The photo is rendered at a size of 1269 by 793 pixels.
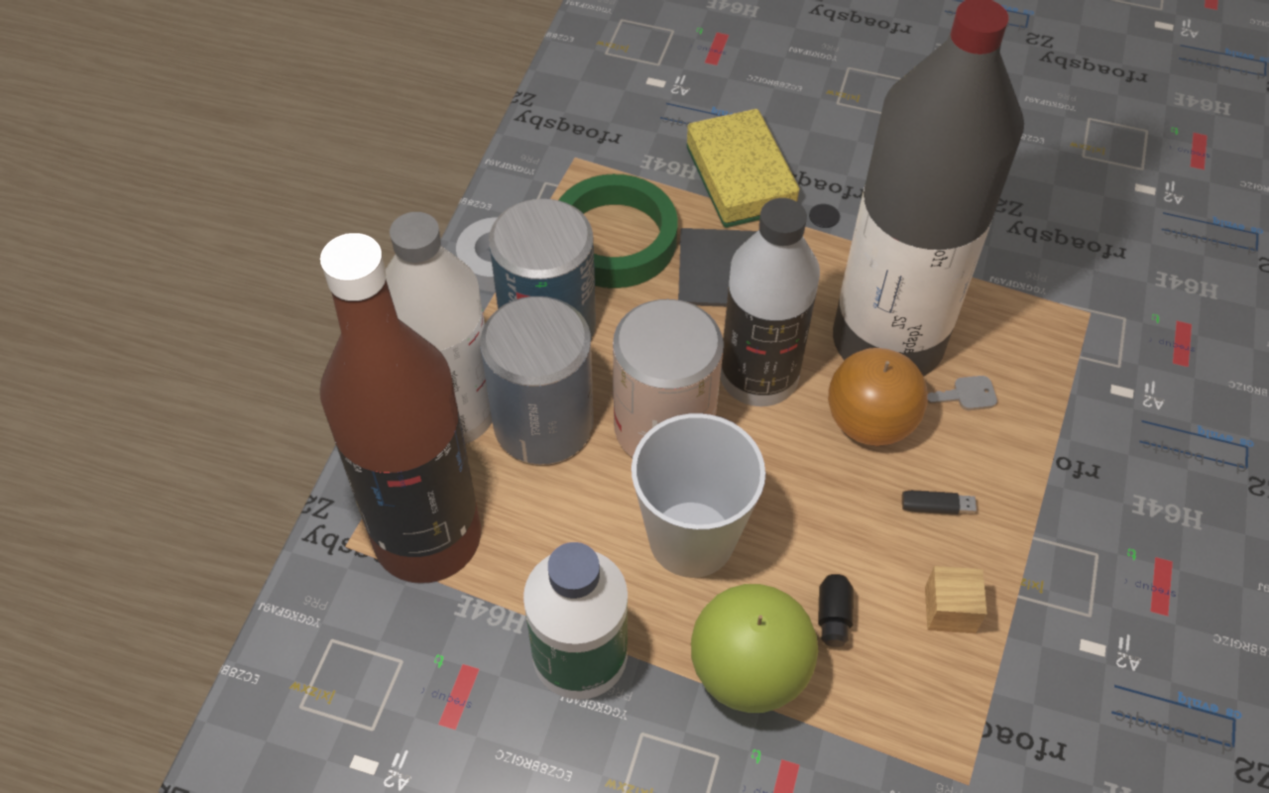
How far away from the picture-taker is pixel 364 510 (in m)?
0.814

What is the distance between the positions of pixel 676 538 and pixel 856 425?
0.561 ft

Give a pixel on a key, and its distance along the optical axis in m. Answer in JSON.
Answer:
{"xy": [968, 394], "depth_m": 0.963}

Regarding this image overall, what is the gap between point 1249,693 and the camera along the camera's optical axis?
2.753 feet

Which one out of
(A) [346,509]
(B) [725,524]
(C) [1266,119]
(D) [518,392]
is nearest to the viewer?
(B) [725,524]

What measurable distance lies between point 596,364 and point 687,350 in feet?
0.470

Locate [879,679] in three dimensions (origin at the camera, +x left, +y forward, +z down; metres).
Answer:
(-0.161, 0.842, 0.186)

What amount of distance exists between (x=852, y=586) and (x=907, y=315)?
0.639 feet

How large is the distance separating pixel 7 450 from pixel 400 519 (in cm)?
125.9

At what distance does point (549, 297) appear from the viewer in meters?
0.880

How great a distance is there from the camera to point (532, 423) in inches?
34.67

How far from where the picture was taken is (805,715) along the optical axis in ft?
2.718

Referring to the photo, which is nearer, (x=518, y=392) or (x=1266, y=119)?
(x=518, y=392)

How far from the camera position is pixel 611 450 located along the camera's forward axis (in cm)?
93.8

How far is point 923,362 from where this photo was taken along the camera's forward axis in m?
0.956

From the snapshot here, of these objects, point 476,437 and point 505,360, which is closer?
point 505,360

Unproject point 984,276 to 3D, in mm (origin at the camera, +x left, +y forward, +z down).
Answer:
(-281, 1032, -97)

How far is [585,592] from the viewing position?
740mm
